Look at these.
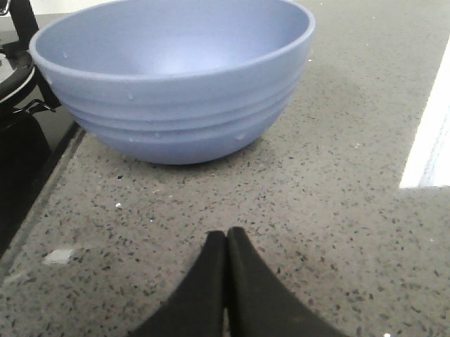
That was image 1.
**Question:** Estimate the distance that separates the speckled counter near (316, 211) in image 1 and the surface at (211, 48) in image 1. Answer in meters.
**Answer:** ~0.153 m

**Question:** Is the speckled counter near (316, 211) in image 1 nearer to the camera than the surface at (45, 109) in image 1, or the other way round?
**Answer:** the speckled counter near (316, 211) in image 1

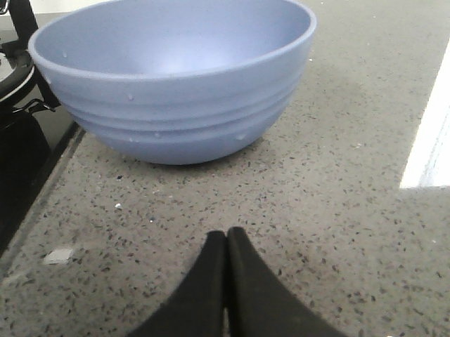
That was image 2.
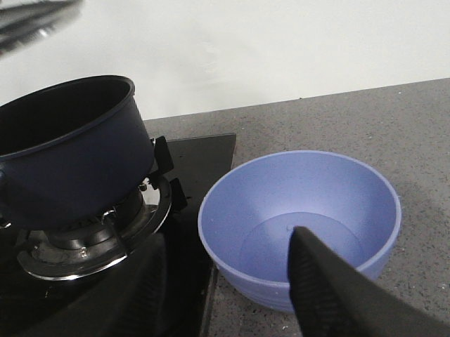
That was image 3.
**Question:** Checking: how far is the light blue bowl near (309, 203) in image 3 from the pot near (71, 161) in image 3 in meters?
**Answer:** ~0.218 m

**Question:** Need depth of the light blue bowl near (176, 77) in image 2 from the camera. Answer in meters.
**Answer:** ~0.129 m

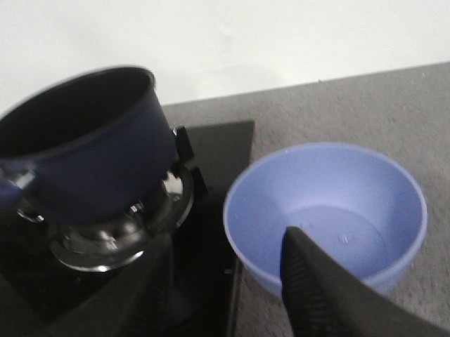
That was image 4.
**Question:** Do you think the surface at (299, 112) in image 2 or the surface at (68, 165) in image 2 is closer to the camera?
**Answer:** the surface at (68, 165) in image 2

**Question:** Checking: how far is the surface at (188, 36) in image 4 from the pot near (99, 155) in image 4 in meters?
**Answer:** ~0.338 m

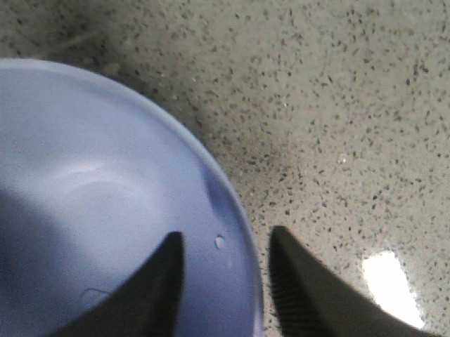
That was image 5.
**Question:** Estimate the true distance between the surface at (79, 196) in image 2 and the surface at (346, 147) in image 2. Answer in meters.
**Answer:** ~0.160 m

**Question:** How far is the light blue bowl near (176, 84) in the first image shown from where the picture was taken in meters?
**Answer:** ~0.132 m

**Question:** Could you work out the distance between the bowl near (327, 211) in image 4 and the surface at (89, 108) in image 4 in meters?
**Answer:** ~0.288 m

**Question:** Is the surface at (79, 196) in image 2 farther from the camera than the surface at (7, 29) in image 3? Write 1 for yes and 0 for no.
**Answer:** 0

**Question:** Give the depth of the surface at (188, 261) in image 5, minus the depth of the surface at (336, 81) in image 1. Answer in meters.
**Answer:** -0.124 m

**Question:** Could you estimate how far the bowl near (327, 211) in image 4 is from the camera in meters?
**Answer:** ~0.337 m

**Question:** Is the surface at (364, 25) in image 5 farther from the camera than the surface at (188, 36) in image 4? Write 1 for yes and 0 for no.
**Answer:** 0

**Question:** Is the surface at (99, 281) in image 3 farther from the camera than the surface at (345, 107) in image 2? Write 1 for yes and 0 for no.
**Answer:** 1

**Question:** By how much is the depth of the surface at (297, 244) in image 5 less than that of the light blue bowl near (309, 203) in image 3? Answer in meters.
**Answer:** 0.238 m

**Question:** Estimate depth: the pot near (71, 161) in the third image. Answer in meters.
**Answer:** ~0.279 m

